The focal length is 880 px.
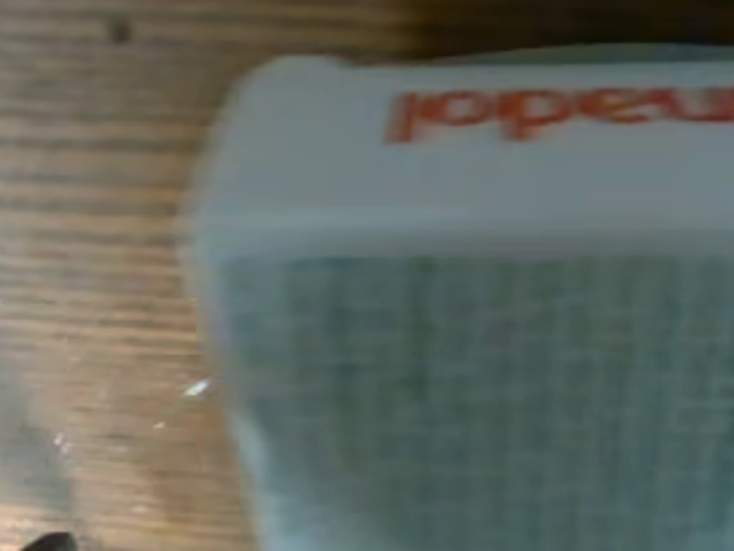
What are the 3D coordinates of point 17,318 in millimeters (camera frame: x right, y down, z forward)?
(-35, 4, 89)

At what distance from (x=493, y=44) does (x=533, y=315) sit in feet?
0.085

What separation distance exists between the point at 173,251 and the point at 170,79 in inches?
0.67

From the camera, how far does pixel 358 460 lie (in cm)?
6.1

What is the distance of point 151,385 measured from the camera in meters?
0.092

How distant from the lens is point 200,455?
0.318ft

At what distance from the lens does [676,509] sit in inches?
2.36

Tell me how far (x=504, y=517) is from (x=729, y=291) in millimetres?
23

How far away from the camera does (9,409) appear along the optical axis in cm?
9.6

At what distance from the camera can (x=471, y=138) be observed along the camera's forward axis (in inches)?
2.22

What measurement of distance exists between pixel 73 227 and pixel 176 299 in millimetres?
12

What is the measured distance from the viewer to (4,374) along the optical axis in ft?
0.307

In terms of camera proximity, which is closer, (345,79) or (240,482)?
(345,79)

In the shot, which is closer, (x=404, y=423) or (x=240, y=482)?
(x=404, y=423)

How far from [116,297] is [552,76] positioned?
0.154ft

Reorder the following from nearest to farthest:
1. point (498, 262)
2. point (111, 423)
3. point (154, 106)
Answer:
point (498, 262)
point (154, 106)
point (111, 423)

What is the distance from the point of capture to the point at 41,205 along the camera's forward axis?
0.266ft

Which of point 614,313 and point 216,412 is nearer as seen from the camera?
point 614,313

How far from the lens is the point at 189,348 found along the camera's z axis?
0.291ft

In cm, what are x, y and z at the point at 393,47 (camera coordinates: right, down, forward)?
(0.2, -1.8, 6.9)

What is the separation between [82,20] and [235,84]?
0.013 meters

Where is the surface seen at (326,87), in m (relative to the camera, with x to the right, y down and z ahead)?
(-0.003, -0.014, 0.064)

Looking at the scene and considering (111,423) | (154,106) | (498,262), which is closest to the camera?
(498,262)
